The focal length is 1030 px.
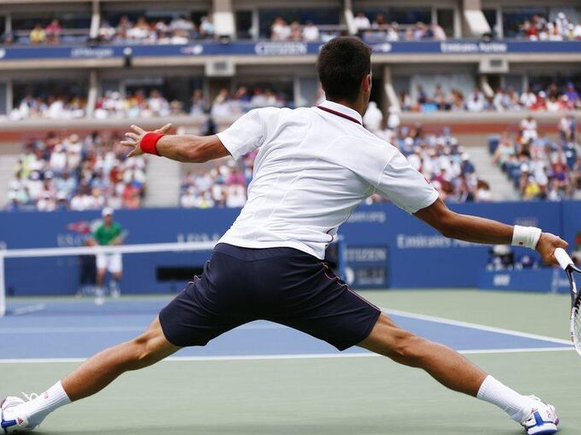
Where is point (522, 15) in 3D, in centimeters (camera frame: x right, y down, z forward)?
(815, -711, 3630)

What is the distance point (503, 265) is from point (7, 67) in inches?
752

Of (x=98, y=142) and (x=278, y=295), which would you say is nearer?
(x=278, y=295)

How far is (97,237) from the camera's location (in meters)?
20.7

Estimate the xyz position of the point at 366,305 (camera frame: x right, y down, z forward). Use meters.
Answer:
(0.36, 0.41, 4.85)

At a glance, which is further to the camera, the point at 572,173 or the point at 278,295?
the point at 572,173

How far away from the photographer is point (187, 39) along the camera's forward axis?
35005mm

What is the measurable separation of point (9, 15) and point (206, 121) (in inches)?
418

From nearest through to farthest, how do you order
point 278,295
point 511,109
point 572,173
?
1. point 278,295
2. point 572,173
3. point 511,109

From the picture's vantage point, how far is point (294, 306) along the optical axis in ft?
15.5

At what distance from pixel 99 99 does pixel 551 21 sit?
51.8ft

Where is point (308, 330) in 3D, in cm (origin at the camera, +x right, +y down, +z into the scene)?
(8, 54, 487)

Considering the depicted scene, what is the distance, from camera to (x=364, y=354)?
9.00m

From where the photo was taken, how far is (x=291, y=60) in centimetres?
3428

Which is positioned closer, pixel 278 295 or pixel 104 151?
pixel 278 295

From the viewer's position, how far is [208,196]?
84.6ft

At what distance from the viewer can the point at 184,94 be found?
1397 inches

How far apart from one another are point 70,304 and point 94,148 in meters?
9.47

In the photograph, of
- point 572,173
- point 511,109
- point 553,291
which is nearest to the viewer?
point 553,291

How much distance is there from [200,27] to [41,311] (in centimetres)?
2006

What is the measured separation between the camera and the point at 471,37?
115ft

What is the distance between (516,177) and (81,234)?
11560mm

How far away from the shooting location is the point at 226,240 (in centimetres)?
479
